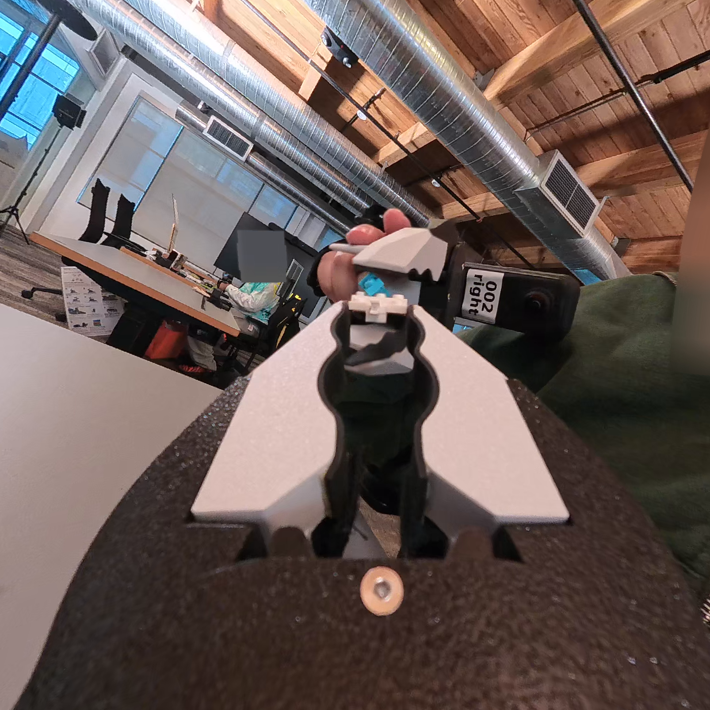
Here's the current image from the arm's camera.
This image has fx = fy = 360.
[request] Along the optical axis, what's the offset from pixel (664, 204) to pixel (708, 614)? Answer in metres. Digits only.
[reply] -3.00
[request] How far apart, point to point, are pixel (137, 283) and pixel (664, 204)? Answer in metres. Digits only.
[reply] 4.29
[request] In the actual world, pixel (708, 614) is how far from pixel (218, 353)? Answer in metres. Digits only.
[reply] 3.56
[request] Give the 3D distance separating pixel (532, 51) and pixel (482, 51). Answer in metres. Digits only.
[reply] 0.51
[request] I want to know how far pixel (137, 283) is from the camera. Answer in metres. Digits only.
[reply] 1.43
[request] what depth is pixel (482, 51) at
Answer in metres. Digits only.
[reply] 2.77
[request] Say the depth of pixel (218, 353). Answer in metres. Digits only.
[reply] 3.41
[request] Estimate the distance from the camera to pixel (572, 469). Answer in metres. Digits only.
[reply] 0.07
